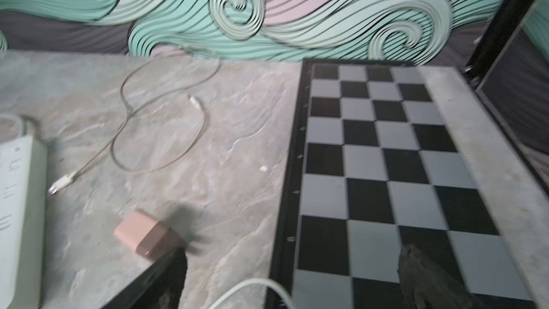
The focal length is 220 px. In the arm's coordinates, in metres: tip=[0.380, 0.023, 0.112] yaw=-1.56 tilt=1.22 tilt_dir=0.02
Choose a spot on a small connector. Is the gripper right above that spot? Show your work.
Small connector: pixel (65, 179)
Spot straight below the gripper: (292, 292)
Gap right in the picture ≈ -0.267 m
Gap up in the picture ≈ 0.108 m
Picture right, in the arm's axes = (cos(yaw), sin(yaw)) = (cos(-1.56), sin(-1.56)) = (0.011, -1.000)
Picture up, in the arm's axes = (-sin(yaw), cos(yaw)) = (1.000, 0.011)
Move = gap right * picture right + gap up * picture up = -0.267 * (0.011, -1.000) + 0.108 * (1.000, 0.011) = (0.105, 0.268) m
Goal = tip + move = (0.380, 0.023) + (0.105, 0.268) = (0.485, 0.291) m
Length of the move = sqrt(0.105^2 + 0.268^2) = 0.288 m
Lined up (within 0.02 m)? 0.288 >= 0.02, so no
